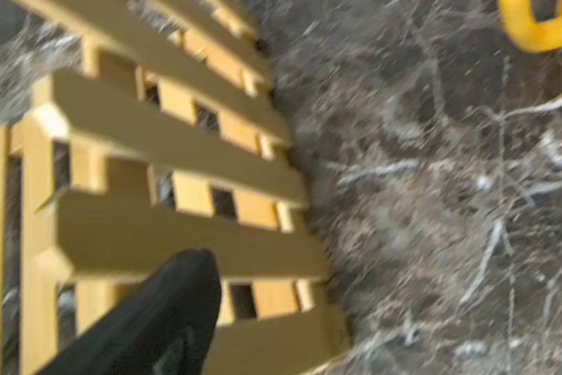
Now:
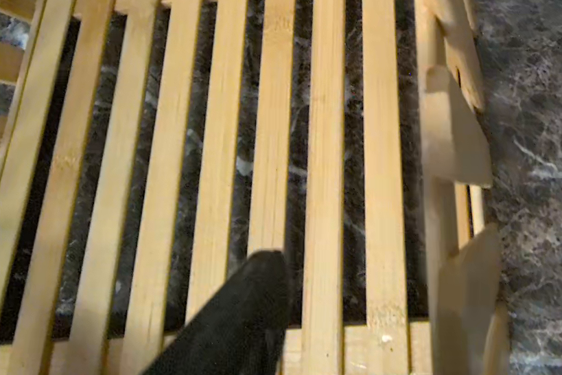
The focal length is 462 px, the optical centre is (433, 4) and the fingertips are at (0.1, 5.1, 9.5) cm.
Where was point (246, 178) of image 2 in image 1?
[70, 312]
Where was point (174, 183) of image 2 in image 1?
out of view
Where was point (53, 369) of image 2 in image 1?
out of view
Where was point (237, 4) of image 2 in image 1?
[42, 150]
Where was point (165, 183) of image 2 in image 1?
out of view
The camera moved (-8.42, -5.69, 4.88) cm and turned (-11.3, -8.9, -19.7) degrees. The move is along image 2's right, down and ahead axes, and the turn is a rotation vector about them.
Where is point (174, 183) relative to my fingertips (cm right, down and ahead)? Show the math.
In image 1: out of view, so can't triangulate
Estimated depth ≈ 25.3 cm
Right of the camera ≈ -14.2 cm
Down from the camera ≈ 9.2 cm
Offset = (right, down, depth) − fingertips = (-14.2, 9.2, 25.3) − (0.1, 5.1, 9.5) = (-14.3, 4.1, 15.8) cm
Between the fingers? no
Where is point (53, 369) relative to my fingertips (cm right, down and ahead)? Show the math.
In image 1: out of view, so can't triangulate
Estimated depth ≈ 23.3 cm
Right of the camera ≈ -19.3 cm
Down from the camera ≈ 17.2 cm
Offset = (right, down, depth) − fingertips = (-19.3, 17.2, 23.3) − (0.1, 5.1, 9.5) = (-19.4, 12.1, 13.8) cm
Between the fingers? no
